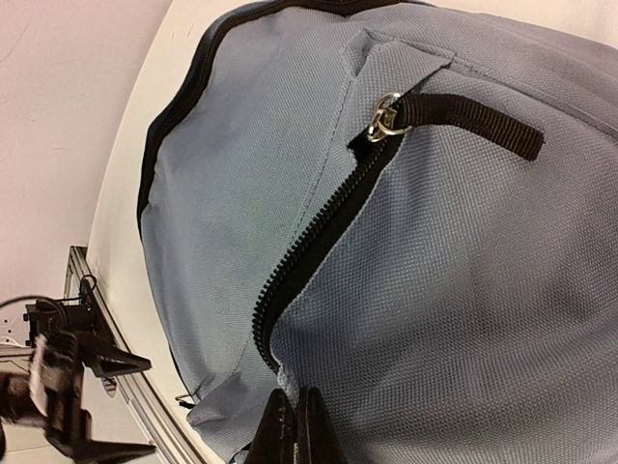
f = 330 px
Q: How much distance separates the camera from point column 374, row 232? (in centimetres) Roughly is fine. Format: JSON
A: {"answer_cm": 12}
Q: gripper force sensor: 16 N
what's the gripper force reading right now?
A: it's 16 N
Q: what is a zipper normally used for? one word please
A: fastening
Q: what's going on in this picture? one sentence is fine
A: a close-up from above of a greyish-blue fabric item with a black zipper lying on a white surface, with dark gripper tips at the bottom edge.
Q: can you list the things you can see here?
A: there's a grey-blue fabric bag with a black zipper and a dark pull strap, a white table, dark gripper fingers and some blurry black equipment on the left.
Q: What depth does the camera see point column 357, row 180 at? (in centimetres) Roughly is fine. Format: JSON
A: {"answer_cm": 13}
